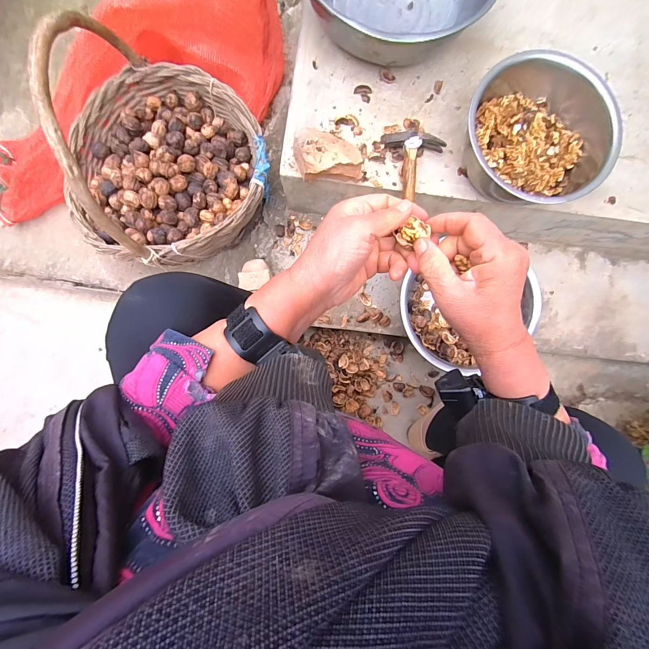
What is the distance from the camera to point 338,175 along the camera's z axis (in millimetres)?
585

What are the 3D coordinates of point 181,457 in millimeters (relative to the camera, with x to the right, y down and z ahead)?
(-69, 64, 150)

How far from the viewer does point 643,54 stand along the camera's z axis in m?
0.665

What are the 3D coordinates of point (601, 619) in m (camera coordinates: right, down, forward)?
(0.083, 0.089, 0.093)

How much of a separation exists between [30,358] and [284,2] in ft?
3.885

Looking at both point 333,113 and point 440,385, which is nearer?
point 440,385

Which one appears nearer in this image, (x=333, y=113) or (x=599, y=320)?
(x=333, y=113)

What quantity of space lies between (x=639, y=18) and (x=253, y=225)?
3.147 feet

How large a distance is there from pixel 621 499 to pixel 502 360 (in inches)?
5.67

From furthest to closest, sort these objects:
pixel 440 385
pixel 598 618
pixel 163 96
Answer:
pixel 163 96
pixel 440 385
pixel 598 618

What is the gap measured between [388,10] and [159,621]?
37.18 inches

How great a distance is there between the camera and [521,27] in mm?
660

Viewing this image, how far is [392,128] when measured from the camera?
617 mm

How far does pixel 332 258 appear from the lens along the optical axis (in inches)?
9.86

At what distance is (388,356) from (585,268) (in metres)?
0.546

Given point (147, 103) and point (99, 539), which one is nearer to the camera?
point (99, 539)

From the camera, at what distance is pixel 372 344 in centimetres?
82.6

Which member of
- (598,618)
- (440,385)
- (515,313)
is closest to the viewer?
(598,618)

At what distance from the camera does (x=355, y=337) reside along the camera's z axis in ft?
2.696

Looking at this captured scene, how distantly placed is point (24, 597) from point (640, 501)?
244 mm

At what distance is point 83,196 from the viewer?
469 millimetres

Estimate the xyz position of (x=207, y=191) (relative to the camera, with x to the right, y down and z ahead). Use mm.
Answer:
(-252, -288, 672)

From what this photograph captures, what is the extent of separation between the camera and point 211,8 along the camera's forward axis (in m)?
0.595
